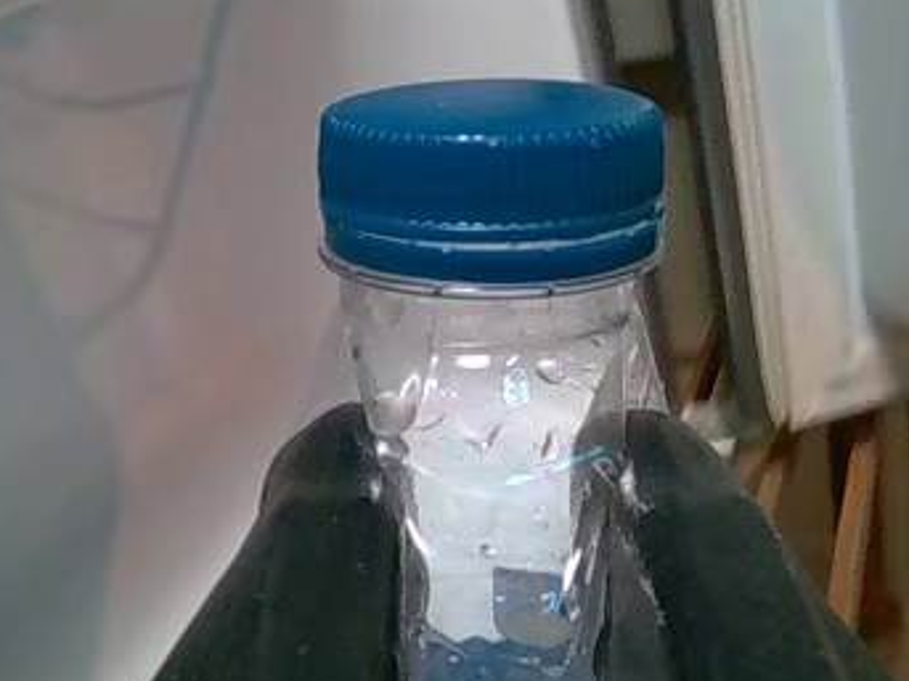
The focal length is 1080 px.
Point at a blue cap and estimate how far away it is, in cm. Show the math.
Location: (481, 184)
Edge pixels: (321, 182), (663, 182)
Size in the image = 663 - 321 = 342 px
Actual size: about 2.6 cm
Depth = focal length * actual size / size in the image = 1080 * 2.6 / 342 = 8.2 cm
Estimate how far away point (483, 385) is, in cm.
8.3
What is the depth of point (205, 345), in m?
0.439
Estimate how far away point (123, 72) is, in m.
0.385
